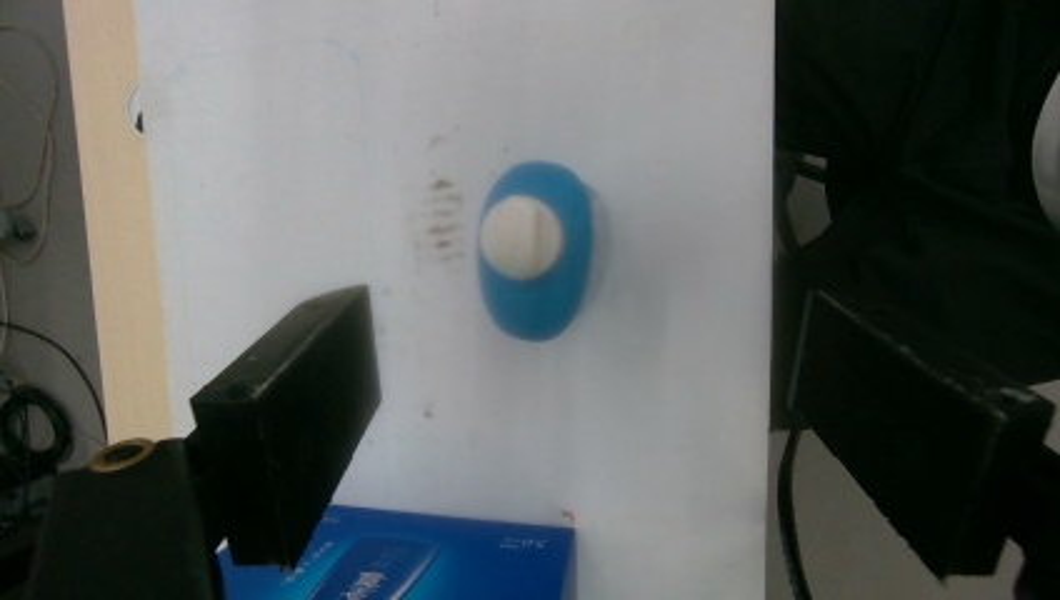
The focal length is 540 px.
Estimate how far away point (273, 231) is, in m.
0.447
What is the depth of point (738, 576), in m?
0.403
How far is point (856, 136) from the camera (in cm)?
48.3
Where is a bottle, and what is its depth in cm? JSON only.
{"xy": [538, 251], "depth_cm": 21.3}
